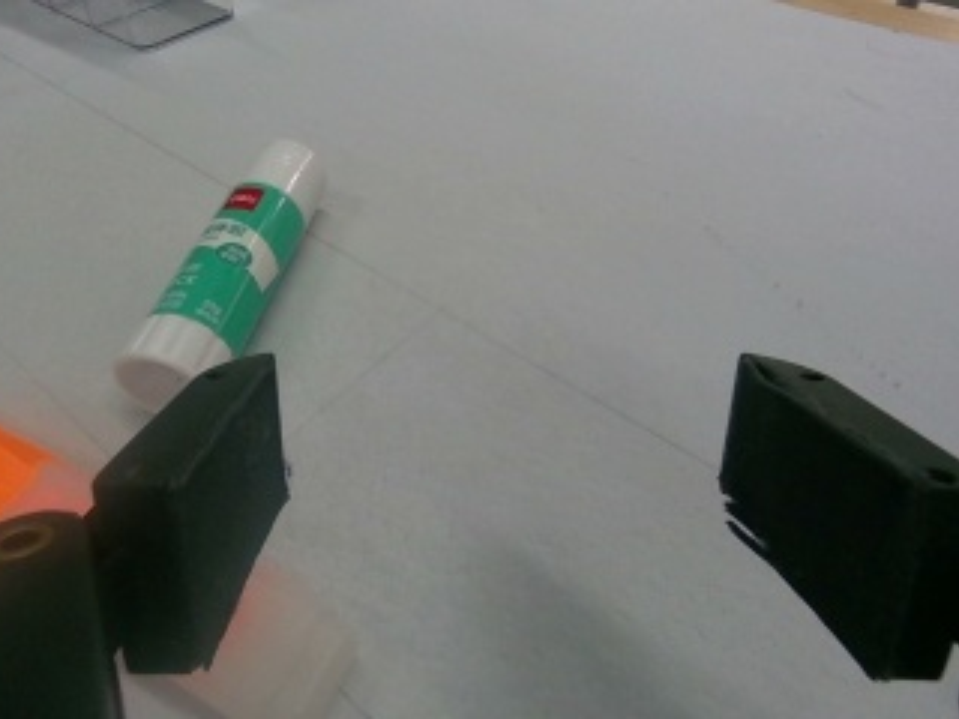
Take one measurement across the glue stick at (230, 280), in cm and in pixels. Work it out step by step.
Actual size ≈ 2.4 cm
Edges: (190, 253), (267, 305)
Apparent size = √((267 − 190)² + (305 − 253)²) = 93 px
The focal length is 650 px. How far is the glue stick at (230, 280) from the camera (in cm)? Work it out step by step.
Depth = focal length × actual size ÷ apparent size = 650 × 2.4 ÷ 93 = 16.8 cm
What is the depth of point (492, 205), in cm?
23.0
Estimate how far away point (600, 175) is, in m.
0.242
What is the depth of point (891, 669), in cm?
6.8
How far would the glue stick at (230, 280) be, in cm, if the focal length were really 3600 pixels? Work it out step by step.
Depth = focal length × actual size ÷ apparent size = 3600 × 2.4 ÷ 93 = 92.9 cm
